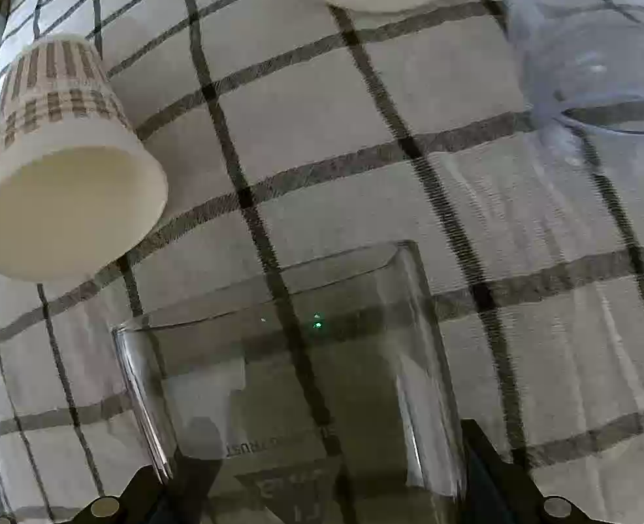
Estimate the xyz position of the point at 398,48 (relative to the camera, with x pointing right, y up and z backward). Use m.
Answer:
(0.027, 0.080, -0.132)

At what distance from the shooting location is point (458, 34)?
5.01 inches

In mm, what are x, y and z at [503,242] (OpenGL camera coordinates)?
(56, 7, -116)

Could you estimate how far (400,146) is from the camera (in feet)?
0.420

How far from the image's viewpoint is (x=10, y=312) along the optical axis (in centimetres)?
17.7

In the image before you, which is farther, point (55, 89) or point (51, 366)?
point (51, 366)

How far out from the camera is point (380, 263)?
8.0cm

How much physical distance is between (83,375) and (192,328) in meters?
0.117

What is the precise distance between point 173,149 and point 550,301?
0.150 m

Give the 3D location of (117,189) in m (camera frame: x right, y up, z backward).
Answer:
(-0.069, 0.027, -0.123)

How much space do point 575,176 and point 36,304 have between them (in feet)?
0.792

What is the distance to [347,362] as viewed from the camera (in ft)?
0.247

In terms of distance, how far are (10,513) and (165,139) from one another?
10.25 inches

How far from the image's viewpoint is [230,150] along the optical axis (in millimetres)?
145

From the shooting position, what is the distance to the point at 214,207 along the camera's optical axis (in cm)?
14.4

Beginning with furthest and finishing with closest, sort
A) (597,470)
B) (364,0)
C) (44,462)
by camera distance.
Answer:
1. (44,462)
2. (364,0)
3. (597,470)

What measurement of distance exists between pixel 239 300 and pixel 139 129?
0.124m

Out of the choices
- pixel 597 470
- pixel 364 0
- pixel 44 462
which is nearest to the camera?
pixel 597 470

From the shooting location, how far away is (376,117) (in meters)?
0.131

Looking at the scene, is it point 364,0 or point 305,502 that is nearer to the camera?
point 305,502

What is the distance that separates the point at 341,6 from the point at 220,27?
2.29 inches

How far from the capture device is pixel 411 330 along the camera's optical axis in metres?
0.078

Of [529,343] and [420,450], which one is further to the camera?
[529,343]
